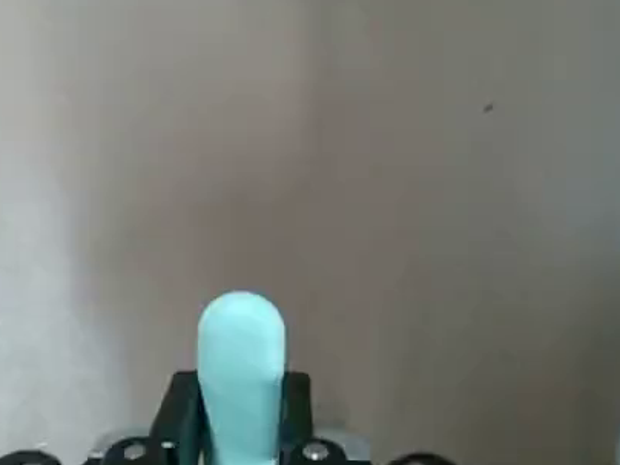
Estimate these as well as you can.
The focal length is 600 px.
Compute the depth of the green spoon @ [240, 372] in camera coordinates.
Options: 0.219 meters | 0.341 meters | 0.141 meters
0.141 meters
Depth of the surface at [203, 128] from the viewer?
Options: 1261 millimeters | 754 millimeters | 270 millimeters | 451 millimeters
270 millimeters
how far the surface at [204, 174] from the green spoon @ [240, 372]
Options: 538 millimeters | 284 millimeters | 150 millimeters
150 millimeters
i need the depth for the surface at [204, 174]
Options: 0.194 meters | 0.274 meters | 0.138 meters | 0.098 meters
0.274 meters
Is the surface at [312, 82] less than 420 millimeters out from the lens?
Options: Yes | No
Yes
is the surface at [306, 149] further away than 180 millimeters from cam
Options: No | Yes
Yes
